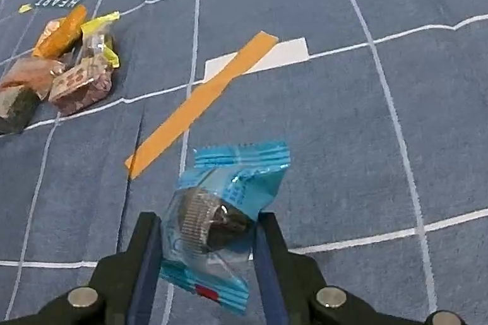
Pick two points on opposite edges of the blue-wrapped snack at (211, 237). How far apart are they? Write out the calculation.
Actual span ≈ 5.0 cm
Opposite edges: (195, 293), (240, 145)
Apparent span = sqrt((240 - 195)^2 + (293 - 145)^2) = 155 px
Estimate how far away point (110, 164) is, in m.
0.257
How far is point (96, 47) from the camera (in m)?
0.318
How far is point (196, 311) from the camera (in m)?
0.174
